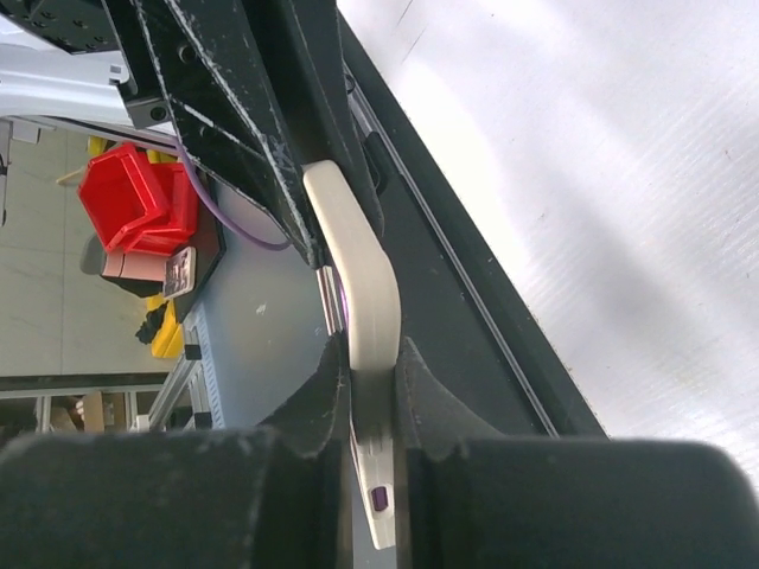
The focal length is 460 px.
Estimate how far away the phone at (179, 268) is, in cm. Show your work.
Real size ~ 7.7 cm
Edge pixels: (178, 296), (180, 252)
Size in pixels = sqrt((180 - 178)**2 + (296 - 252)**2) = 44 px
Distance = focal length * real size / size in pixels = 460 * 7.7 / 44 = 80.5 cm
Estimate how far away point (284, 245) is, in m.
0.567
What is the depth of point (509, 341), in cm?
31.2
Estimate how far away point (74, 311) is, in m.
2.613
